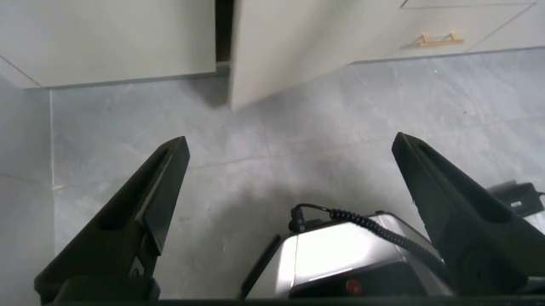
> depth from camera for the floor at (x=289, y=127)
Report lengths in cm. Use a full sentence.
From the viewpoint of this photo, the floor at (x=289, y=127) is 82.1 centimeters away.
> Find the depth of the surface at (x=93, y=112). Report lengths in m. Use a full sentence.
The z-distance from the camera to the surface at (x=93, y=112) is 0.724 meters.
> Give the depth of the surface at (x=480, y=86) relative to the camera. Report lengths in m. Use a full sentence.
In this image, the depth of the surface at (x=480, y=86) is roughly 0.979 meters.
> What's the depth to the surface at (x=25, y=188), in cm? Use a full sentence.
The range from the camera to the surface at (x=25, y=188) is 57.4 centimeters.
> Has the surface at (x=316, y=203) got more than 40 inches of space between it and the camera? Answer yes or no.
no
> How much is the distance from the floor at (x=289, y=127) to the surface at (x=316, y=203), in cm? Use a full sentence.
The floor at (x=289, y=127) and the surface at (x=316, y=203) are 23.1 centimeters apart.
